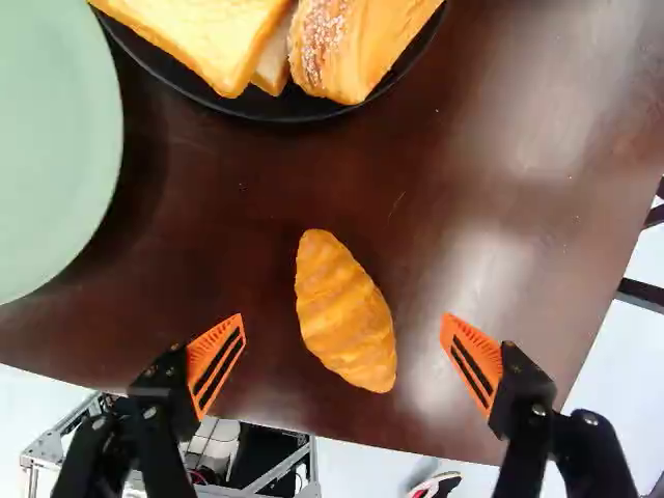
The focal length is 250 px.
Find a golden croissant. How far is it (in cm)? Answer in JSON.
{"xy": [347, 329], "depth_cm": 16.8}
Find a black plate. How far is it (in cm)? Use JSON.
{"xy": [294, 106], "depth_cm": 17.3}
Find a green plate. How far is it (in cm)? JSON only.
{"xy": [60, 108], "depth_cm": 15.3}
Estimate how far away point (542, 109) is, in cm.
20.9
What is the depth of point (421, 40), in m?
0.172
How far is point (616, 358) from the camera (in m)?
1.214
